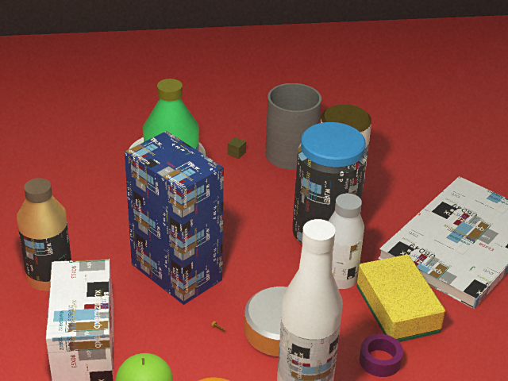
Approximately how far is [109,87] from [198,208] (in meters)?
0.509

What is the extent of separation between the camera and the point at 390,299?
110.4cm

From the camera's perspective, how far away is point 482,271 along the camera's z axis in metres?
1.178

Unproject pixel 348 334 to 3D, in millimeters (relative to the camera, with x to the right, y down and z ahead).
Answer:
(109, 166, 1111)

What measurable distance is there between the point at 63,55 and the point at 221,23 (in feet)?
0.924

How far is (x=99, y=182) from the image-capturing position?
132.4cm

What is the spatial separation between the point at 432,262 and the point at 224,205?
0.289 metres

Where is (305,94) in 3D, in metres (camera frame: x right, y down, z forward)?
(0.072, -0.135, 1.362)

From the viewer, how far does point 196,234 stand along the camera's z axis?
42.97 inches

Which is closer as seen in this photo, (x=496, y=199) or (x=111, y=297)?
(x=111, y=297)

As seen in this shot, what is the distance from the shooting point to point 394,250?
120.4cm

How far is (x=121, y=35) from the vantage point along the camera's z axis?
1.651m

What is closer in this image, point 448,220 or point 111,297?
point 111,297

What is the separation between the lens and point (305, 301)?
0.927 meters

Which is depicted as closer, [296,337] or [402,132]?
[296,337]

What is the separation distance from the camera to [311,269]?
0.910 meters

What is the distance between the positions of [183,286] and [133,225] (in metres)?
0.096
